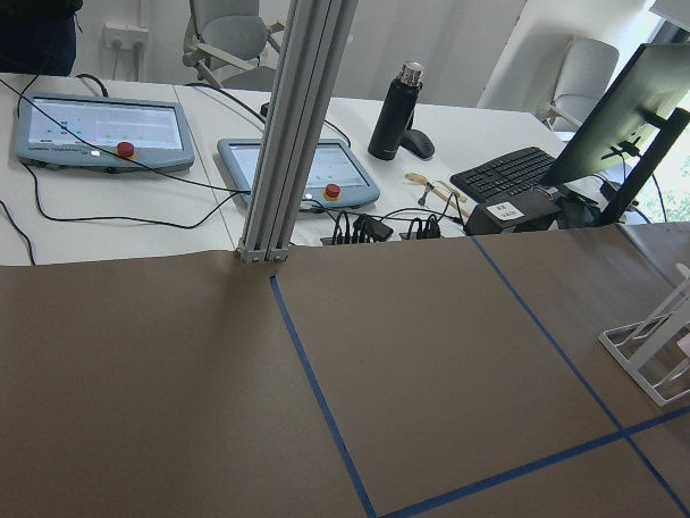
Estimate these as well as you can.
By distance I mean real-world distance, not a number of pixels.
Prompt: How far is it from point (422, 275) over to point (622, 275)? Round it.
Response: 17 in

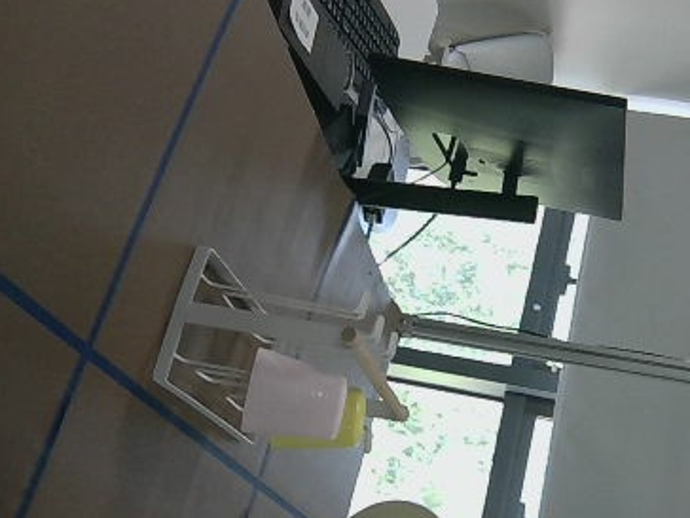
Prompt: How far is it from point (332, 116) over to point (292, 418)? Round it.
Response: 23 in

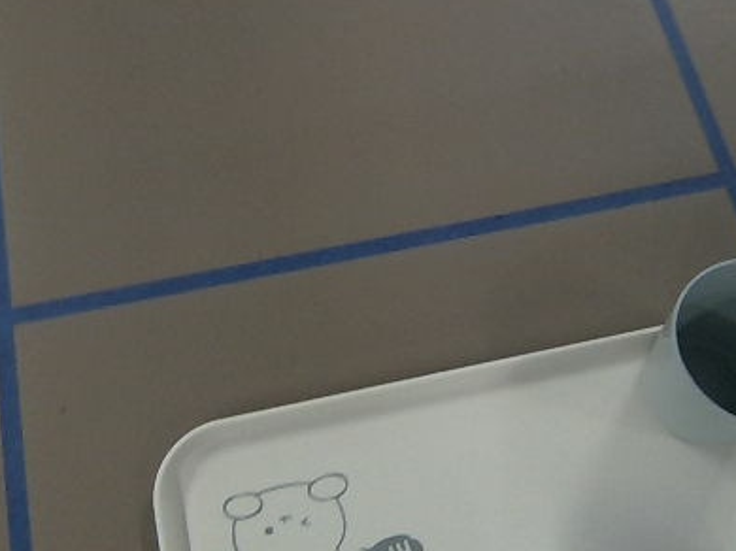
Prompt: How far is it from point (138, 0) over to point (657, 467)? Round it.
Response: 16 in

